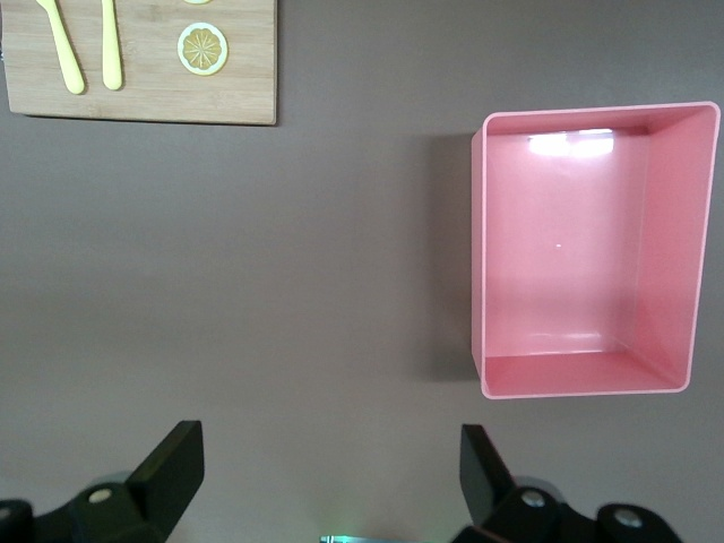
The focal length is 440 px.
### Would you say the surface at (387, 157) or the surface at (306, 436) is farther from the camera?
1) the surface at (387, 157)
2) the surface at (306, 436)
2

